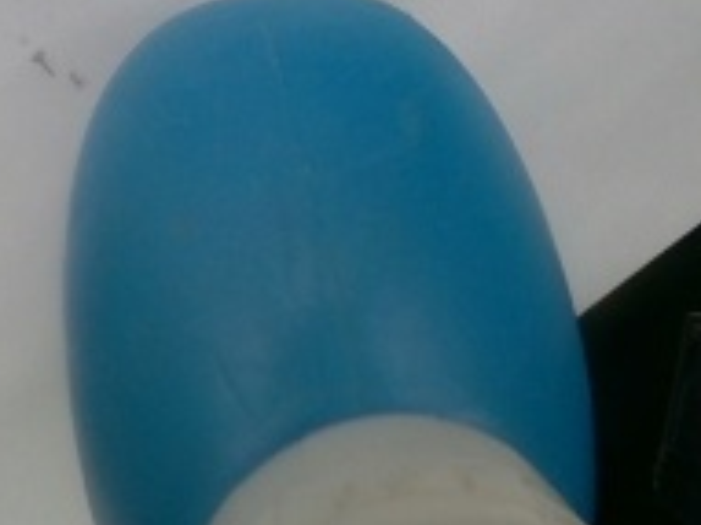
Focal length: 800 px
Prompt: How far does the spot at column 699, row 34 lie from the point of view of this shot? (Unit: millimeters) No need to be exact. Tell me briefly.
Response: The depth is 262 mm.

Prompt: Need the closer of the spot at column 93, row 126 and the spot at column 574, row 122 to the camera. Tell me briefly.
Response: The spot at column 93, row 126 sits closer.

Prompt: depth of the spot at column 9, row 350
(Unit: millimeters) No need to be exact. Tell me briefly.
Response: It's roughly 227 mm from the lens.

Prompt: Camera distance of the spot at column 647, row 170? (Unit: millimeters) No need to be exact. Tell me briefly.
Response: Estimated at 270 mm.

Prompt: Next, the distance between the spot at column 9, row 350 and the spot at column 699, row 34. (Unit: millimeters) No need to be exact. Tell me briefly.
Response: Around 230 mm, point to point.

Prompt: What's the z-distance of the spot at column 600, row 130 from the camera? (Unit: millimeters) No need to be exact. Tell me briefly.
Response: 261 mm.

